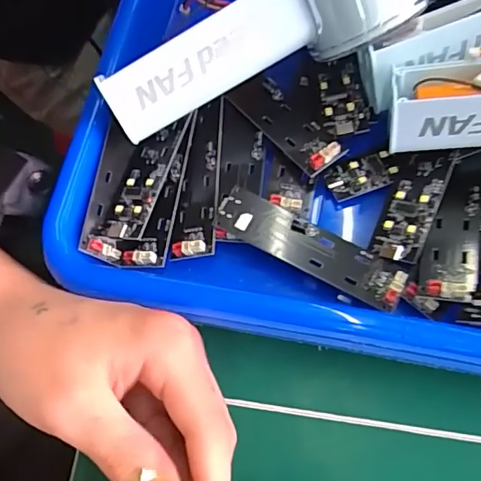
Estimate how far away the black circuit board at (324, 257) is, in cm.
23.4
